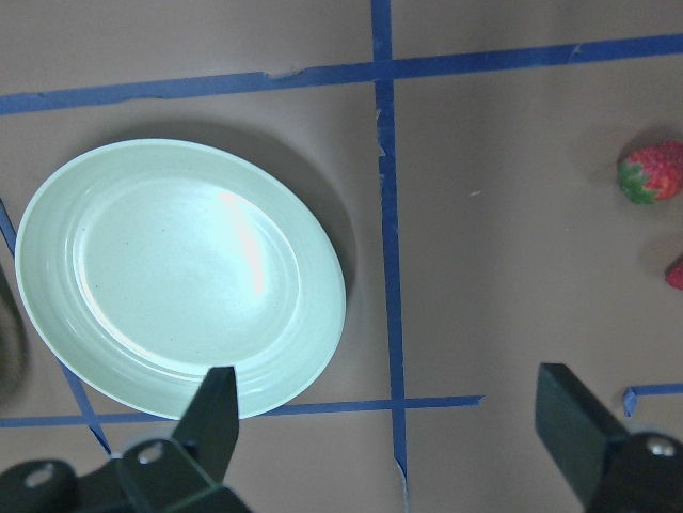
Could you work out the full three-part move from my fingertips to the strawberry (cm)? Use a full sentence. From the current fingertip position, the strawberry is reached by moving 14.3 cm right, 5.8 cm up and 11.9 cm forward.
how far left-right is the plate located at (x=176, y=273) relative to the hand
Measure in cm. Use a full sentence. The left/right gap between the gripper fingers and the plate measures 12.4 cm left.
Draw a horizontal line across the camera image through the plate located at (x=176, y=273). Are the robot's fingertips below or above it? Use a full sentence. In the camera image, the robot's fingertips are below the plate located at (x=176, y=273).
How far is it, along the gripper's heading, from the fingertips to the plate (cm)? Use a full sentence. The along-axis distance from the fingertips to the plate works out to 15.4 cm.
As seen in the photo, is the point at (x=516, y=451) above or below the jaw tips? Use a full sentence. In the photo, the point at (x=516, y=451) is below the jaw tips.
